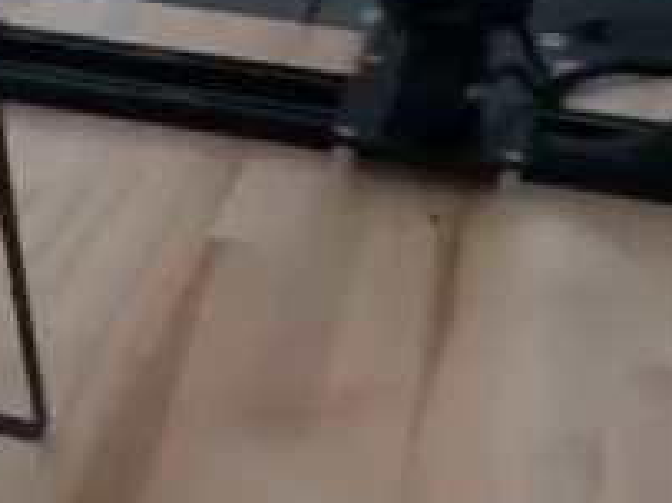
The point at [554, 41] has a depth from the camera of 0.874 metres.
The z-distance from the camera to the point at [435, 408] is 0.534 metres.
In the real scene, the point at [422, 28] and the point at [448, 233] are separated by 0.128 metres, point to point.
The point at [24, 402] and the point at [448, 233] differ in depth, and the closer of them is the point at [24, 402].
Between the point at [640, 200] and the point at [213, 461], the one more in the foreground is the point at [213, 461].
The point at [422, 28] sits 0.685 metres from the camera.
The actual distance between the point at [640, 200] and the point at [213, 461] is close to 0.363 metres.
